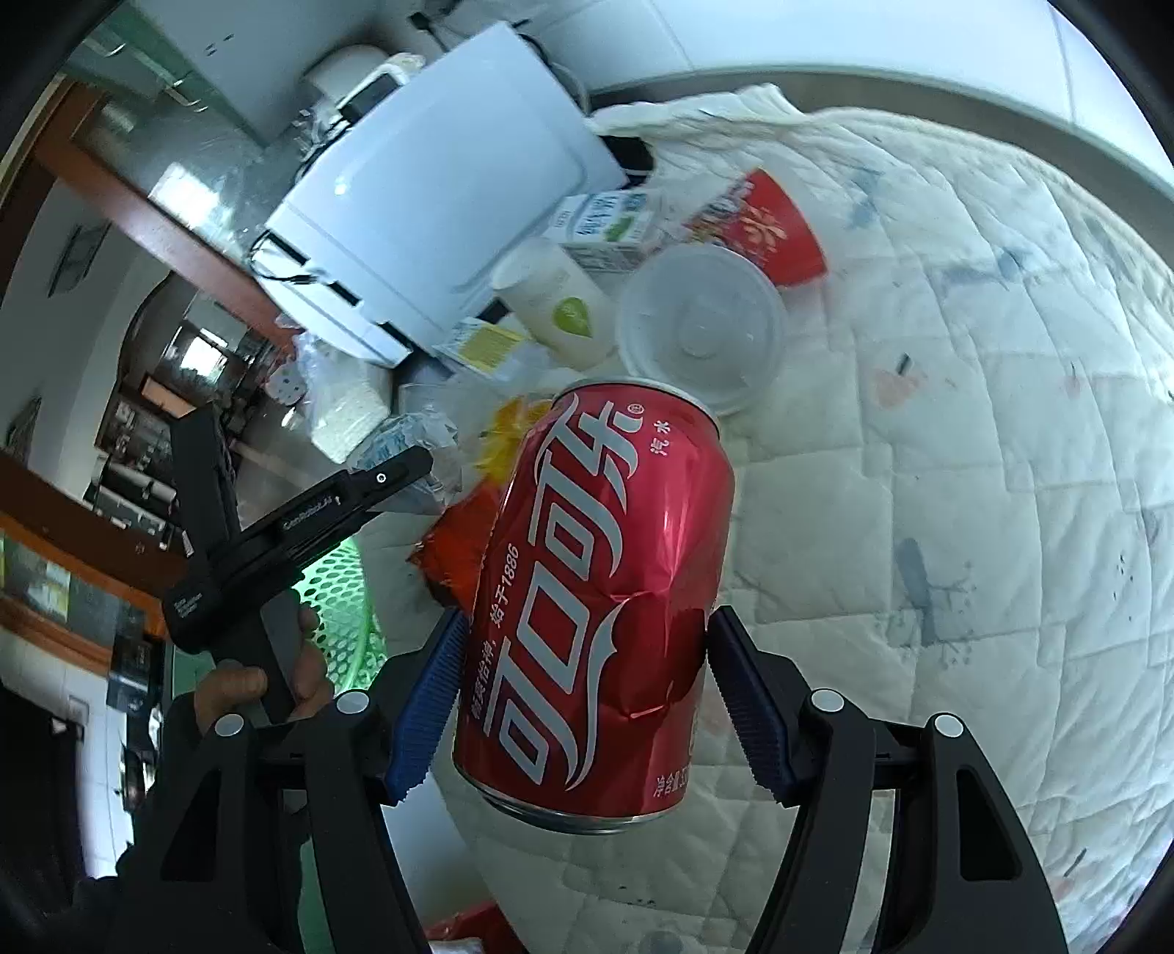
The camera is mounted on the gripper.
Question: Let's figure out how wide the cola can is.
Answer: 0.056 m

